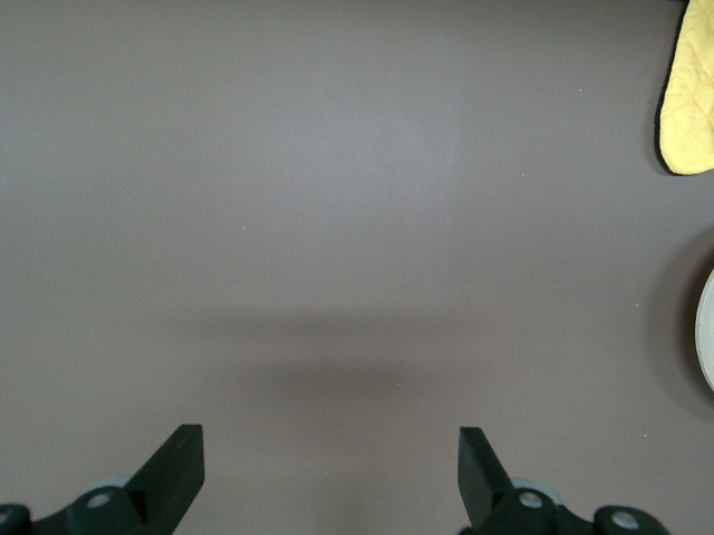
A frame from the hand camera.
[request] Does the camera see the spot at pixel <158, 477> at a greater distance than the spot at pixel <380, 473>?
[reply] No
